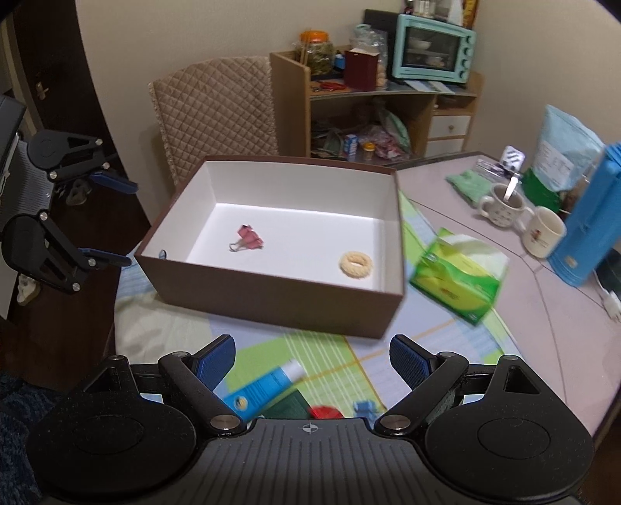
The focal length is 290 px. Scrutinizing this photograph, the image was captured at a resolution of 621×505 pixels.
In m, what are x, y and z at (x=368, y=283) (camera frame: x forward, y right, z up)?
(0.442, 0.090, -0.023)

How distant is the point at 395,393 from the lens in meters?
0.34

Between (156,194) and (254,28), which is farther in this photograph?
(156,194)

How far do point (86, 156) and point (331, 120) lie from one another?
1.29m

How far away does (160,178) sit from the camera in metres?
1.20

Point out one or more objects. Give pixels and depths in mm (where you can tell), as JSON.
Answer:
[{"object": "pink binder clip", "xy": [248, 238], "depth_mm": 469}, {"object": "cluttered shelf", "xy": [373, 116], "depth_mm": 1261}, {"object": "blue tube", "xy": [268, 384], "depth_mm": 330}, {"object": "brown box", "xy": [272, 299], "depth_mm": 346}, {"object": "pale blue bag", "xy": [563, 155]}, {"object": "cream ring", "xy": [356, 264]}]

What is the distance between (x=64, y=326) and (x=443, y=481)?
179.8 centimetres

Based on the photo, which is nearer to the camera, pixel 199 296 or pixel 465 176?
pixel 199 296

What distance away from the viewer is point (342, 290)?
30.5 cm

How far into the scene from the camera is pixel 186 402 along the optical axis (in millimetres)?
66

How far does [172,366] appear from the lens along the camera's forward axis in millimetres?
81

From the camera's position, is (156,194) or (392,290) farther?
(156,194)

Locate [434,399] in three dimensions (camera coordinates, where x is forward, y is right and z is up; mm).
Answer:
(65, 32, -34)

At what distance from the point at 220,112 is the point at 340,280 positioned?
80.5 centimetres

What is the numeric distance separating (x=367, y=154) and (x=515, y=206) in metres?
0.79

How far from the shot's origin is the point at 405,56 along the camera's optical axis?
88.4 cm

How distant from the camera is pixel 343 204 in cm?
51.7

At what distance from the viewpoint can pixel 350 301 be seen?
0.32 metres
